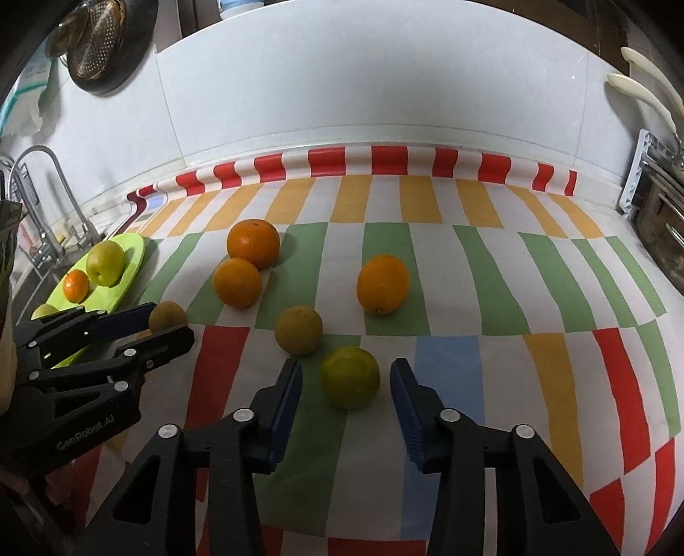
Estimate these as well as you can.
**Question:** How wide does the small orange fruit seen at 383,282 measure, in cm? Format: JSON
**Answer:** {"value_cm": 3.1}

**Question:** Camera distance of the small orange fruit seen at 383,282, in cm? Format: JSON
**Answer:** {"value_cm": 14.5}

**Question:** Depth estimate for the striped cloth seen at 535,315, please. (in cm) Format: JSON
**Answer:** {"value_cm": 14.5}

